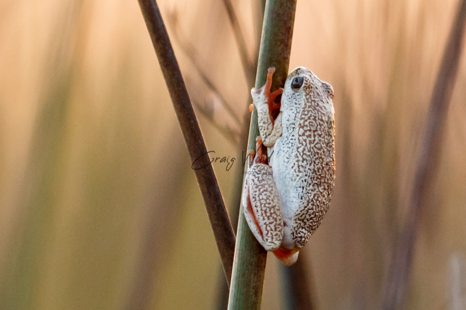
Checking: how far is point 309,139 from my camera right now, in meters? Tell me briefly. The distance between the lens and point 309,139 is 0.068 meters.
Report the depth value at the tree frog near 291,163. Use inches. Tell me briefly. The tree frog near 291,163 sits 2.6 inches from the camera.
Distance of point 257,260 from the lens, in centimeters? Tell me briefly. The camera is separated from point 257,260 by 5.9 centimeters.
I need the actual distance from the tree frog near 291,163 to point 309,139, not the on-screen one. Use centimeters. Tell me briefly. The estimated distance from point 309,139 to the tree frog near 291,163 is 0.4 centimeters.
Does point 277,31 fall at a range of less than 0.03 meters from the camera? no
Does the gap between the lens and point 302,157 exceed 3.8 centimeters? yes
